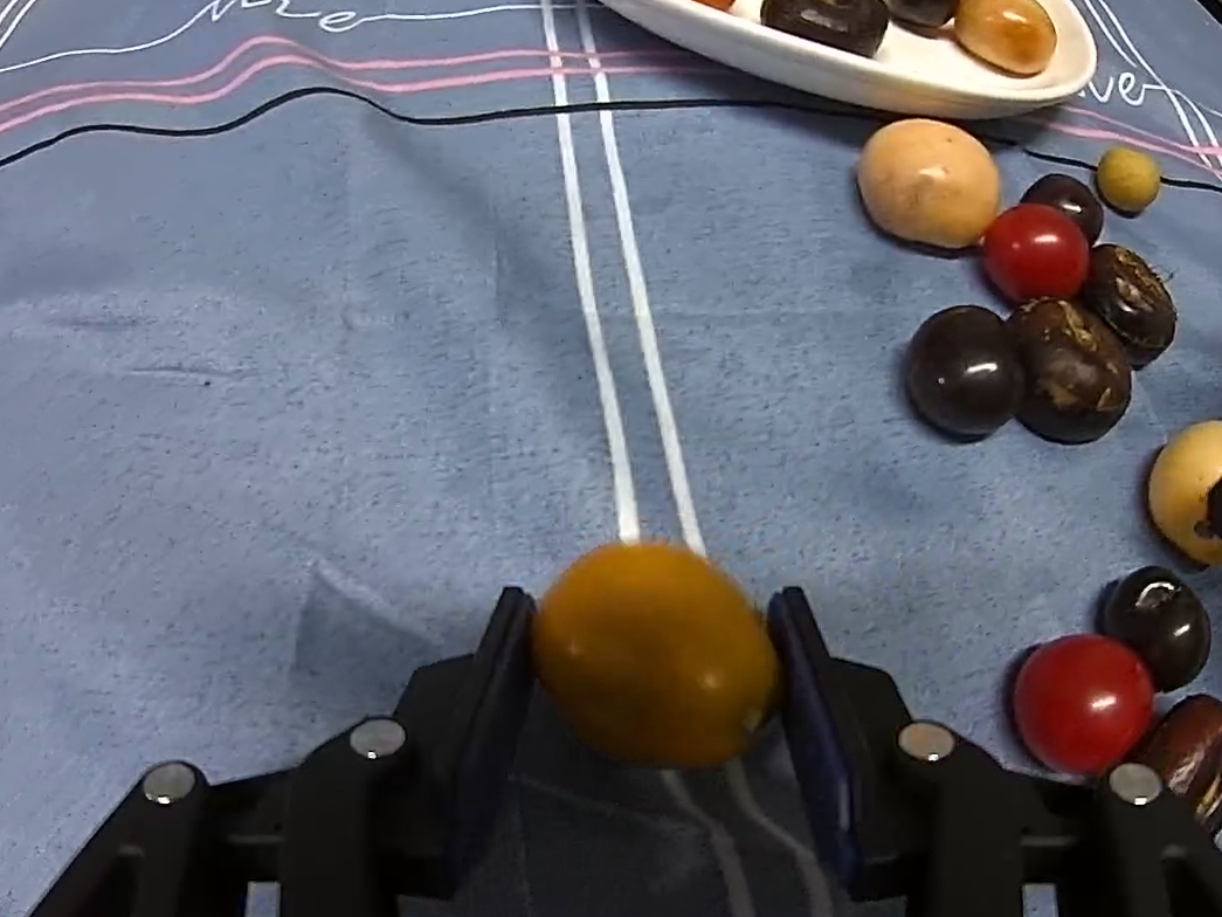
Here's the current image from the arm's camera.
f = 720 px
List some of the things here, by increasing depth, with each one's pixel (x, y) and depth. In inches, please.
1. red tomato: [1081, 702], 4.7 in
2. dark brown fruit: [1151, 611], 5.2 in
3. dark brown fruit: [964, 374], 6.3 in
4. dark brown fruit: [1078, 373], 6.4 in
5. dark brown fruit: [1120, 287], 7.1 in
6. red tomato: [1031, 250], 7.2 in
7. dark brown fruit: [1077, 200], 7.8 in

